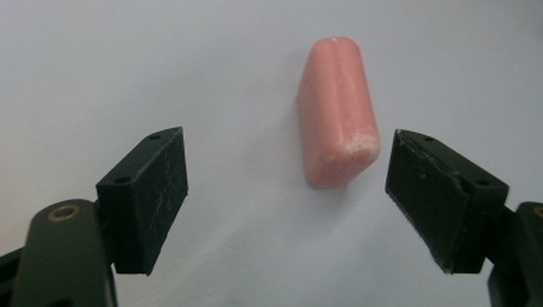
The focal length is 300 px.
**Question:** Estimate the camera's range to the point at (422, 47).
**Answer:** I'd say 24.8cm.

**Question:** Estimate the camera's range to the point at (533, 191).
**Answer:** I'd say 20.4cm.

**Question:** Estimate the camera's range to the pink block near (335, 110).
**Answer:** I'd say 15.3cm.

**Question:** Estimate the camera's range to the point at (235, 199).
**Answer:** I'd say 18.4cm.

